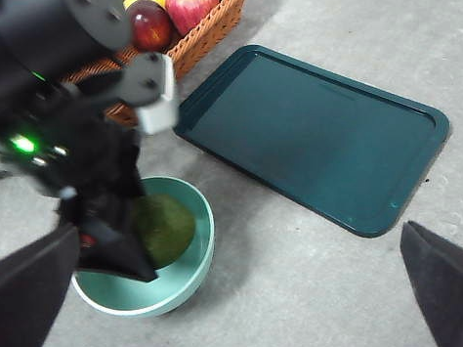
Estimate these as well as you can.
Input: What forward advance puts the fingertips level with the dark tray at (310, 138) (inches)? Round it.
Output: about 13 in
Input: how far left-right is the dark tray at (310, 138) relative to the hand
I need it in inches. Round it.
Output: right: 3 in
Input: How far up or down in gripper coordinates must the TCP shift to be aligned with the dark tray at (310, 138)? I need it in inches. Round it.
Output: down: 4 in
